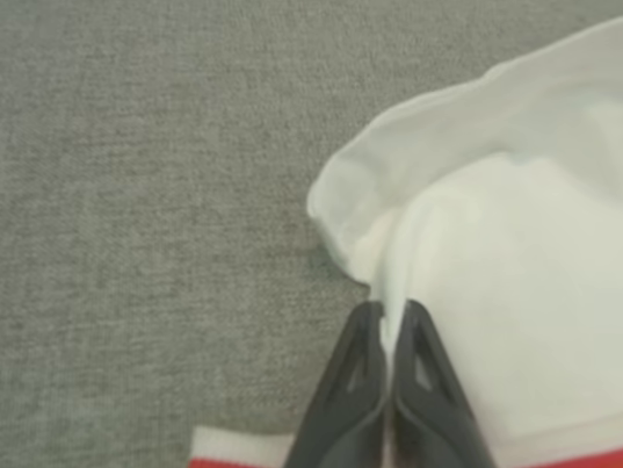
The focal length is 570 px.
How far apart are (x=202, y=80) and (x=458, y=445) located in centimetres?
11.0

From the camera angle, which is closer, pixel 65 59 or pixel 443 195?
pixel 443 195

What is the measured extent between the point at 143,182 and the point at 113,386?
4.5 cm

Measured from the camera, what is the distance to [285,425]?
95 millimetres

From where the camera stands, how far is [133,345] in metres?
0.103

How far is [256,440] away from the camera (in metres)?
0.093

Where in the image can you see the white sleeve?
(614, 236)

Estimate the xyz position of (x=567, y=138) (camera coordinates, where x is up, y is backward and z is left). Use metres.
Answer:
(0.021, -0.119, -0.056)

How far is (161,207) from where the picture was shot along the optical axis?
121 millimetres

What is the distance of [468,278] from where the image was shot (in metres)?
0.106

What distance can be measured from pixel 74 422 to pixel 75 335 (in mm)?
16

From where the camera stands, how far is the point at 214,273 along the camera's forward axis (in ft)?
0.367

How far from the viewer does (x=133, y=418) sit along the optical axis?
9.5 cm

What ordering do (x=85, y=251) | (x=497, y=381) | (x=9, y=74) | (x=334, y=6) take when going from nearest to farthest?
(x=497, y=381) < (x=85, y=251) < (x=9, y=74) < (x=334, y=6)

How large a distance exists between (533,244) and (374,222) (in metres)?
0.032

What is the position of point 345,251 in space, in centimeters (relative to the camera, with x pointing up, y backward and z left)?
(-0.3, -11.1, -0.7)

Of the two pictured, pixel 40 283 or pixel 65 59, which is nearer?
pixel 40 283

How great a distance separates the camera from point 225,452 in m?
0.092
